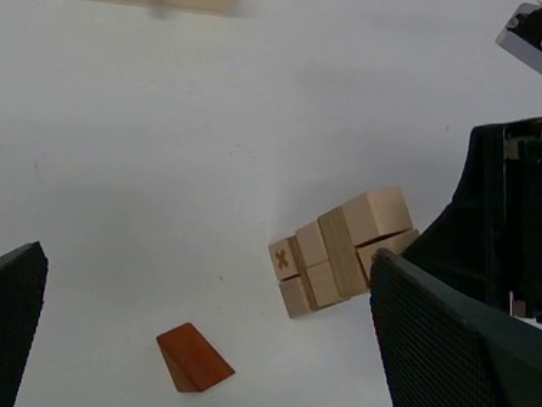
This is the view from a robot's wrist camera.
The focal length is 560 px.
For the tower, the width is 2.4 inches.
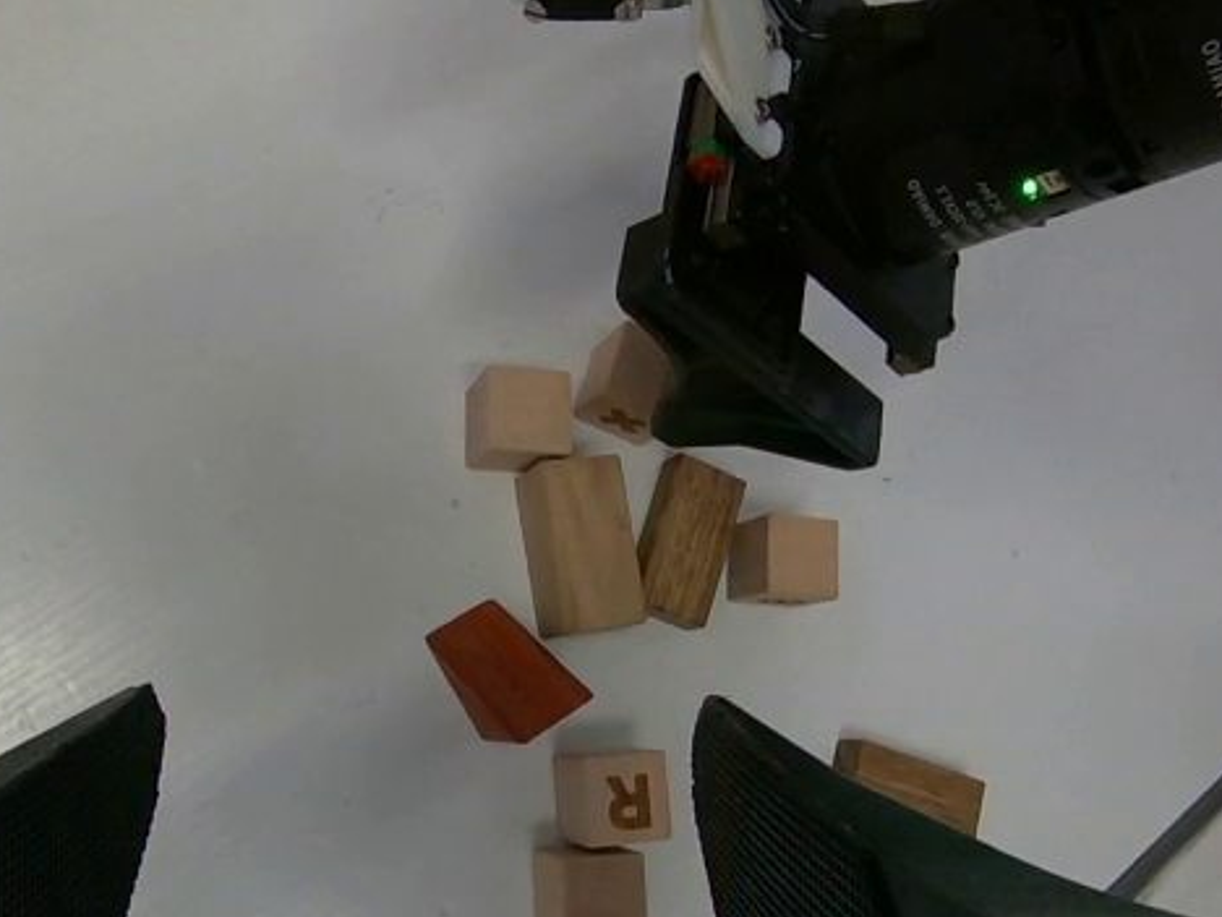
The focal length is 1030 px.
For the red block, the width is 1.3 inches.
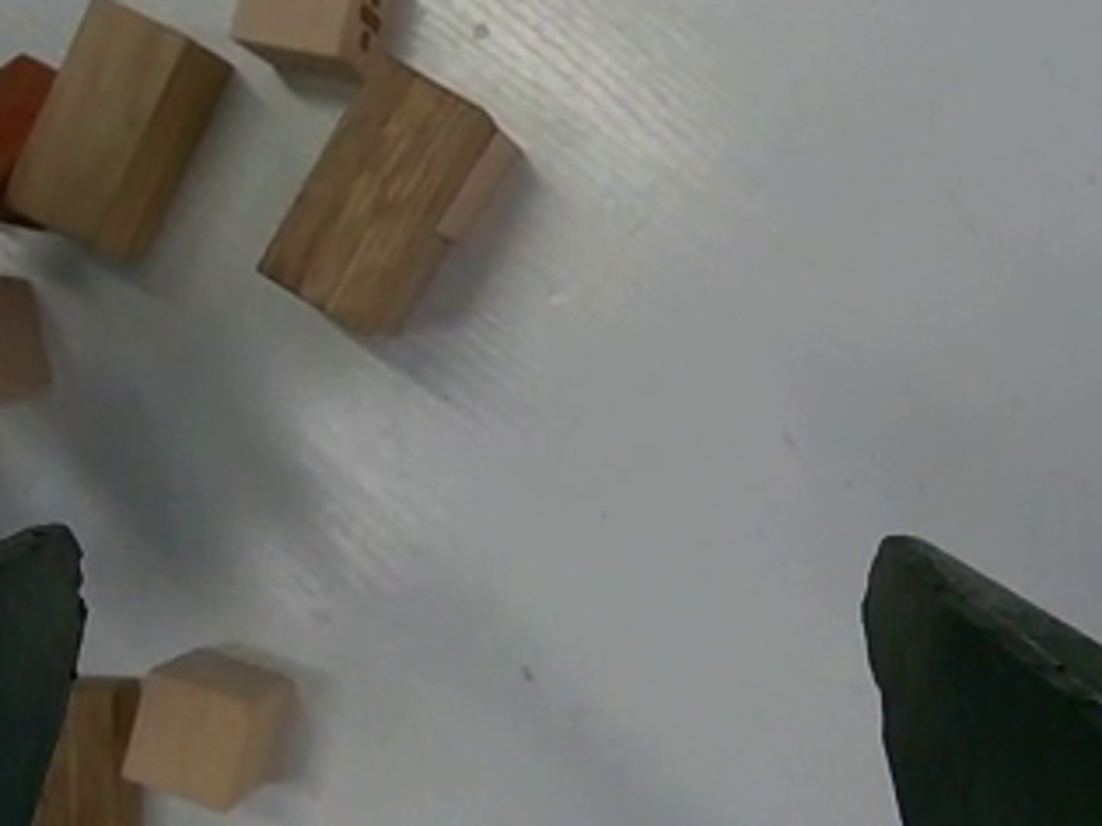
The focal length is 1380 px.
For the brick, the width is 1.6 inches.
